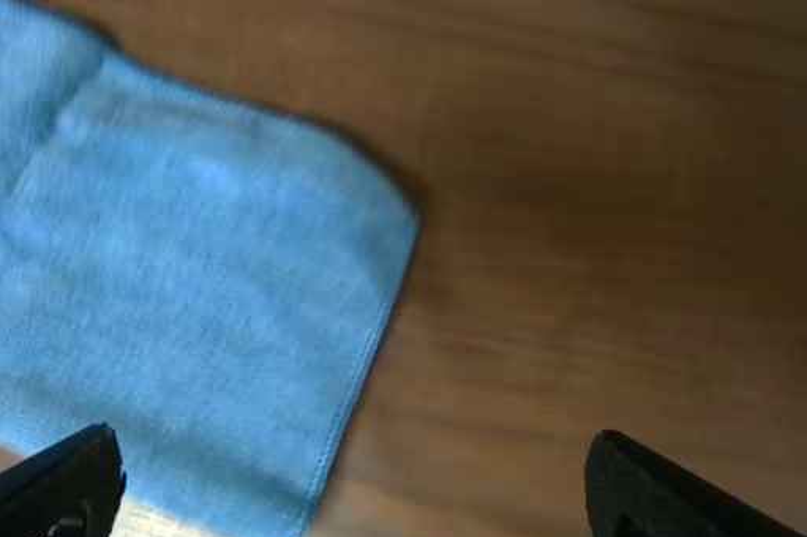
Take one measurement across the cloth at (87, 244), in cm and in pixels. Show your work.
Physical size ~ 15.8 cm
Opposite edges: (7, 445), (155, 75)
Size in the image = sqrt((155 - 7)**2 + (445 - 75)**2) = 399 px
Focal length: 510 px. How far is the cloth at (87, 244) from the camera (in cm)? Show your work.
Depth = focal length * physical size / size in the image = 510 * 15.8 / 399 = 20.2 cm
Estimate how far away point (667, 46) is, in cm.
19.1
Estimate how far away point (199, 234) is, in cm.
20.2
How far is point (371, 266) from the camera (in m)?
0.193
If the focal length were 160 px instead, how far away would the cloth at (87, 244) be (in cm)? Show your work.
Depth = focal length * physical size / size in the image = 160 * 15.8 / 399 = 6.3 cm
